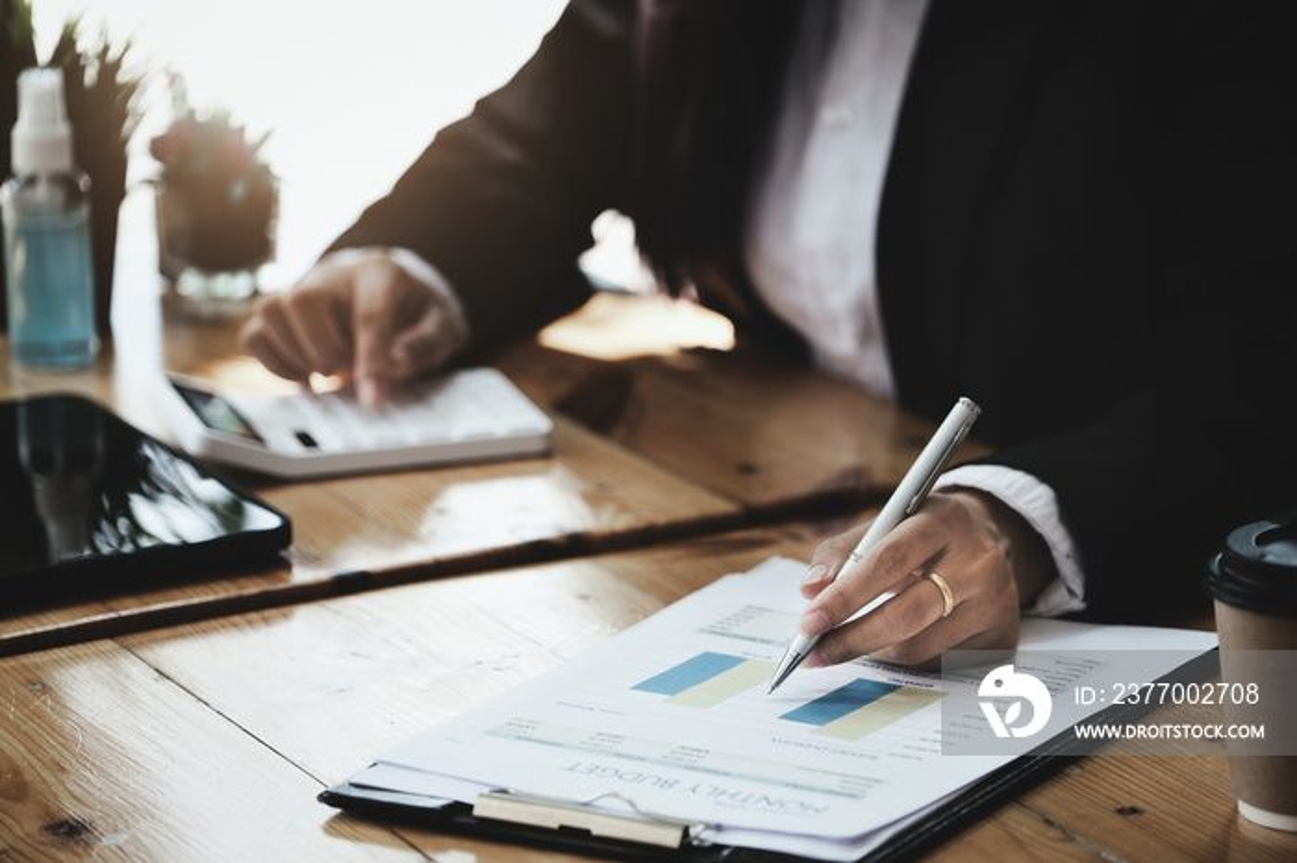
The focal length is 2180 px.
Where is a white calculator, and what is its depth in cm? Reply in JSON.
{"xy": [356, 428], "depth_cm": 111.9}
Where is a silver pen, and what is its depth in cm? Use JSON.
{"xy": [897, 510], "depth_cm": 84.7}
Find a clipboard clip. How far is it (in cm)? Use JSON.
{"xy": [588, 817], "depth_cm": 72.0}
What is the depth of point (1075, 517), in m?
0.920
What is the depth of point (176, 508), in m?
0.969
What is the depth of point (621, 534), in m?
0.996
